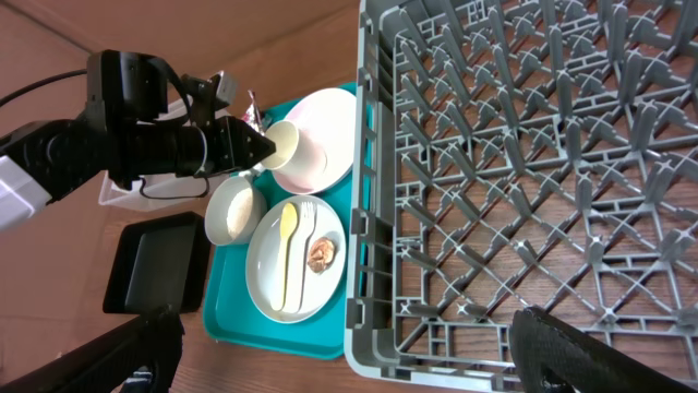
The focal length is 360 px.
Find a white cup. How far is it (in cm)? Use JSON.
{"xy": [299, 159], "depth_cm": 50.1}
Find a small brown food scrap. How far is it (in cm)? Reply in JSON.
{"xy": [321, 254], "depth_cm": 49.0}
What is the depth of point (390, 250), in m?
0.438
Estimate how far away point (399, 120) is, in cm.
50.3
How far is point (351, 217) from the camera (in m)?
0.387
